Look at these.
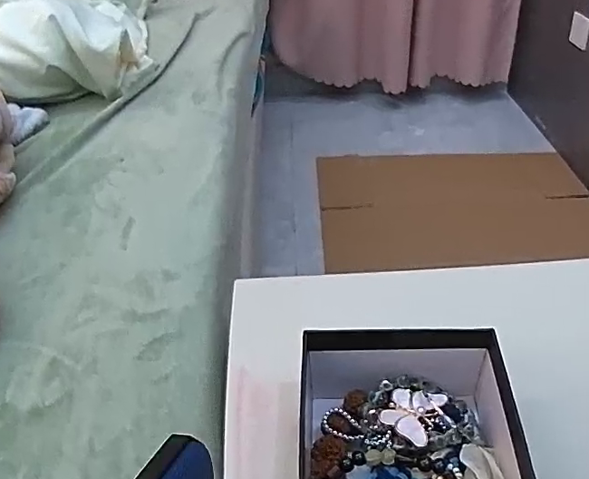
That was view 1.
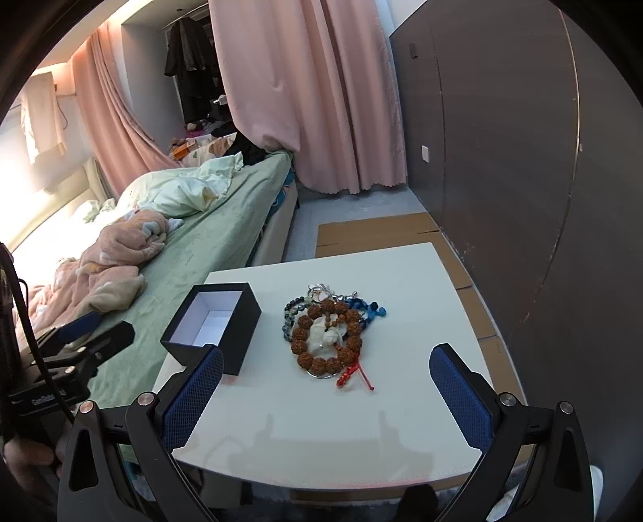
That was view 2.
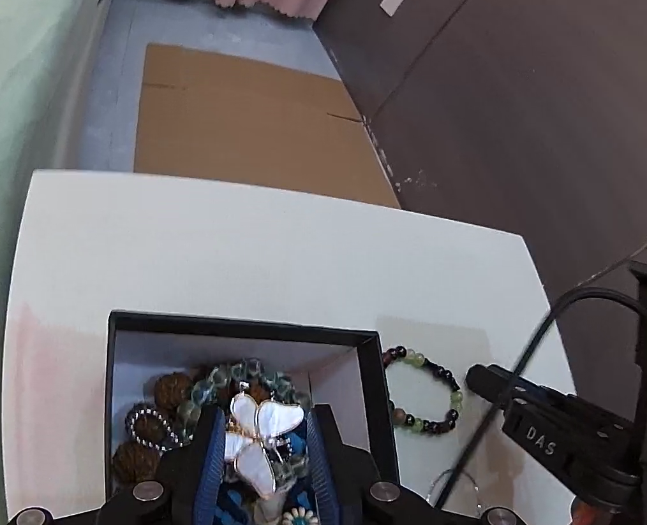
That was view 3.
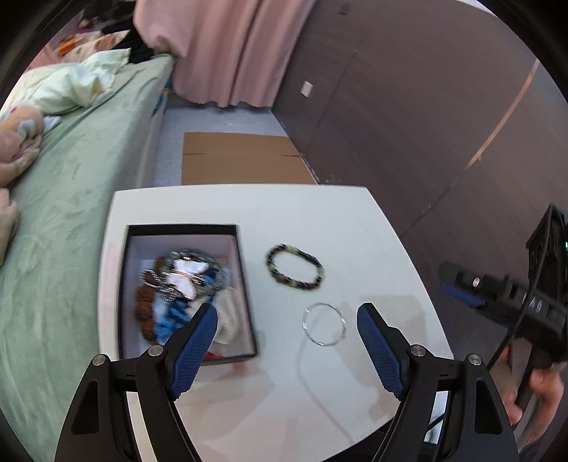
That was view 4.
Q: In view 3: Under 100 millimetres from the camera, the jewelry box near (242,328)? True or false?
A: false
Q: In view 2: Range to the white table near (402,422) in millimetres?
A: The camera is 201 millimetres from the white table near (402,422).
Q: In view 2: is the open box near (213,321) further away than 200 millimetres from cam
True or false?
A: true
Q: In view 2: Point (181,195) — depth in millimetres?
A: Roughly 732 millimetres.
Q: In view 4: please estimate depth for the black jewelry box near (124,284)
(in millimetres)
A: Around 133 millimetres.
